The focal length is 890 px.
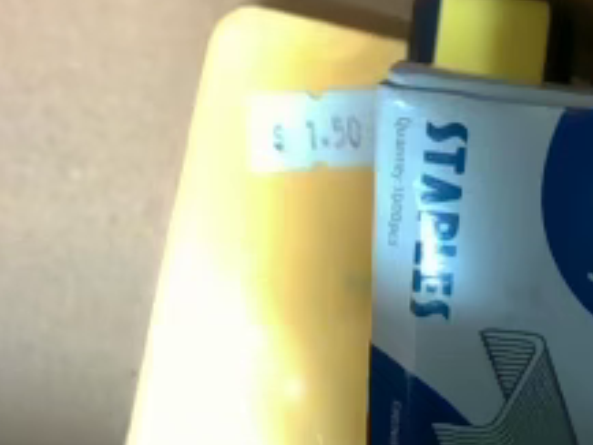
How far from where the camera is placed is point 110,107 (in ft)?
0.525

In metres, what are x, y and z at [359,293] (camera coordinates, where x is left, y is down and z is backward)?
(-0.010, 0.011, -0.136)

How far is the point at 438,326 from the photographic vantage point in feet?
0.255

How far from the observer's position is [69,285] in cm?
16.1

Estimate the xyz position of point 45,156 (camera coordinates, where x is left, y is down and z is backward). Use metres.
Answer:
(0.041, -0.011, -0.162)

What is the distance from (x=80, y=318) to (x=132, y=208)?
0.067ft

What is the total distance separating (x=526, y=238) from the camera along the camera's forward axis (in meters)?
0.075

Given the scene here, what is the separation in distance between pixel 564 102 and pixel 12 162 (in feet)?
0.373

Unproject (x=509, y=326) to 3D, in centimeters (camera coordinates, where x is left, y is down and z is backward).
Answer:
(-1.9, 0.9, -7.7)

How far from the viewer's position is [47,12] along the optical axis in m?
0.161

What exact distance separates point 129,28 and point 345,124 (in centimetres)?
4.4

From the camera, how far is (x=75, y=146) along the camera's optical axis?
0.528 ft

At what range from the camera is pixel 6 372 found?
16.3cm

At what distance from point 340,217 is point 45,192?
54 mm

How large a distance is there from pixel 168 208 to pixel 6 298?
31mm

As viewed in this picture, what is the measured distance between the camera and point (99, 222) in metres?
0.160

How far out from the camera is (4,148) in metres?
0.163
